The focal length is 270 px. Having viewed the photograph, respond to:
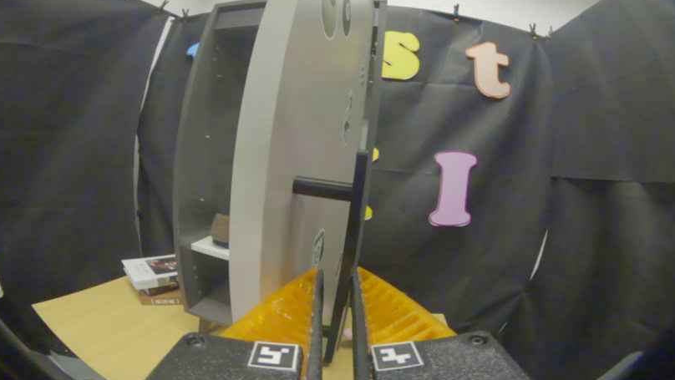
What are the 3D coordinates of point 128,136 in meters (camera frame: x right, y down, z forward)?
(-0.934, -0.243, 0.904)

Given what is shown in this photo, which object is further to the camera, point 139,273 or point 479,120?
point 479,120

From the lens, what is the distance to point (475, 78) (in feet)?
2.725

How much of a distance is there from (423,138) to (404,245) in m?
0.452

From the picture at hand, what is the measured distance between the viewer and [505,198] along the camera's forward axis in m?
0.863

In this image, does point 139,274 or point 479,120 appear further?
point 479,120

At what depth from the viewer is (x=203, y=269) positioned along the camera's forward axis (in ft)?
2.011

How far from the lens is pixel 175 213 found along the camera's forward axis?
0.501 meters

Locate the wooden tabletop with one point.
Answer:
(116,328)

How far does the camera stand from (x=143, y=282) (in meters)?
0.603

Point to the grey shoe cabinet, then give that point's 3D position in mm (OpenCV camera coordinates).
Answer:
(205, 136), at (-301, -134, 552)

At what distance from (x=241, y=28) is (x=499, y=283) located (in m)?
1.289

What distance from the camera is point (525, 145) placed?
0.828m

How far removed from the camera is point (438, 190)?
914mm

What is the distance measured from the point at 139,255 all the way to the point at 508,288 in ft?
5.575

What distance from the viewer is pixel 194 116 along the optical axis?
49.2 centimetres

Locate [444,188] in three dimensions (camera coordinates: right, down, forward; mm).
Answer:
(379, 0, 908)

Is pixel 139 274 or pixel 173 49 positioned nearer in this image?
pixel 139 274

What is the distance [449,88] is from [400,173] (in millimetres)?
404

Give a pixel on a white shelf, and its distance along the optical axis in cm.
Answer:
(208, 247), 54.3 cm
